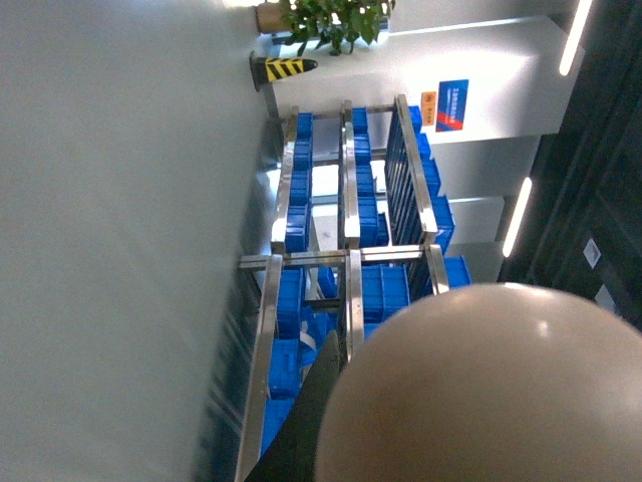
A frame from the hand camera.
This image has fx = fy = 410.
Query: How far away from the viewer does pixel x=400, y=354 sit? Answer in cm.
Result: 8.0
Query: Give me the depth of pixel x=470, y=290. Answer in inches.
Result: 3.5
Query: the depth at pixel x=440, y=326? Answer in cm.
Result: 8.2
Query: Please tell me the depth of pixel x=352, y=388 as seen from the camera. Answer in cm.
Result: 8.2
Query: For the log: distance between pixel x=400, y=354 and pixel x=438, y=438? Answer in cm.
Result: 1.7
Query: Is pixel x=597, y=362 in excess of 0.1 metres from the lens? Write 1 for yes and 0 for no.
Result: 0
